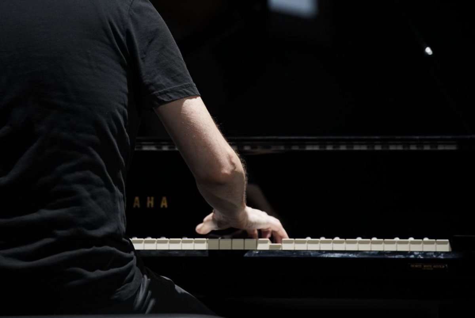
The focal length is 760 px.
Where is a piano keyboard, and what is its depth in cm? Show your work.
Pixel: (292, 244)
Endpoints: (133, 244), (449, 244)
Size in the image = 449 - 133 = 316 px
Actual size: about 58.5 cm
Depth = focal length * actual size / size in the image = 760 * 58.5 / 316 = 140.7 cm
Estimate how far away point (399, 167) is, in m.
1.581
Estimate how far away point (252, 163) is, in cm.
162.5
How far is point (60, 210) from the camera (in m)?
1.003
